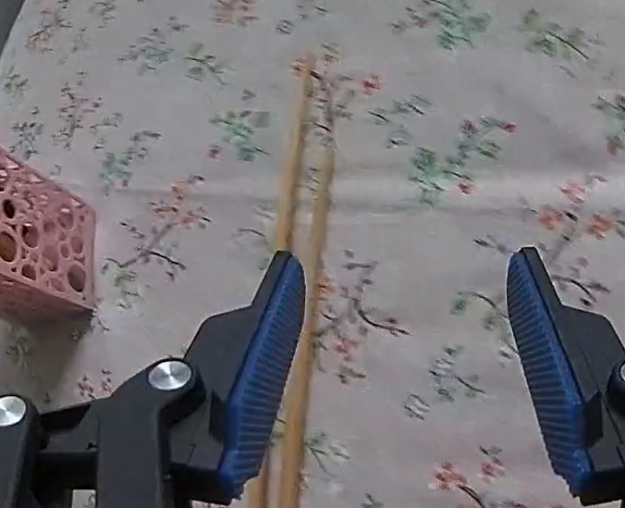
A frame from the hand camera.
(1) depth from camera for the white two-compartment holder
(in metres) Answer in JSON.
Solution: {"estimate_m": null}
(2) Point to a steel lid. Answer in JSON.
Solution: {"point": null}
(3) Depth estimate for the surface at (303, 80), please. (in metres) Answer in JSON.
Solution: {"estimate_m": 0.294}
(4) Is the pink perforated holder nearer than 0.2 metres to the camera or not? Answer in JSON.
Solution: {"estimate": false}
